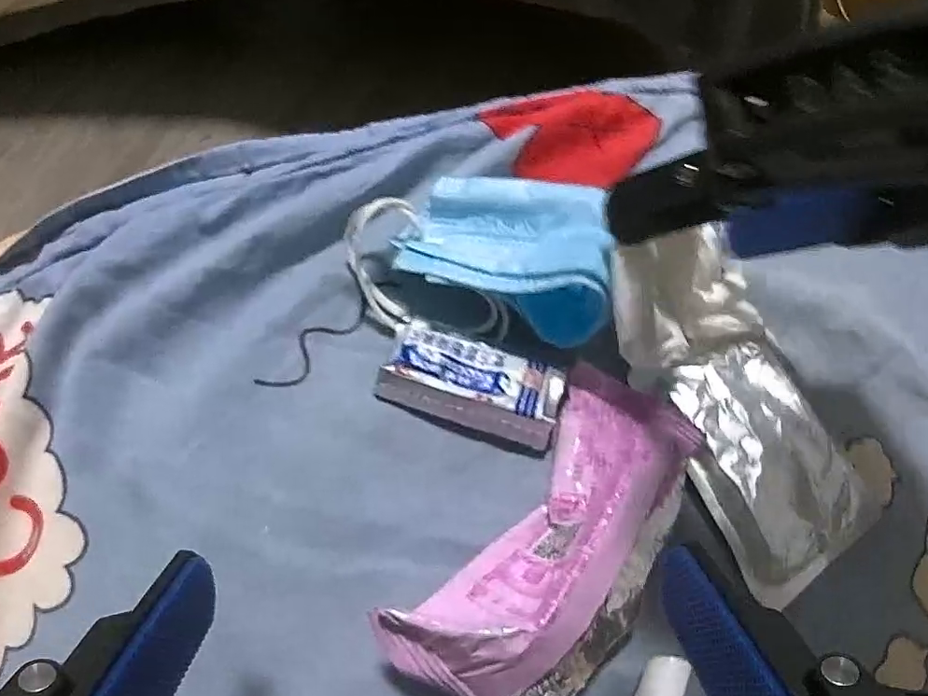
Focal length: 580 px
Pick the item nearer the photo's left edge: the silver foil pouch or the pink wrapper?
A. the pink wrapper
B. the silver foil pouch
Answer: A. the pink wrapper
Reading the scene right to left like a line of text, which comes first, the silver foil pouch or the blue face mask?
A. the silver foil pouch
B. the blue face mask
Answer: A. the silver foil pouch
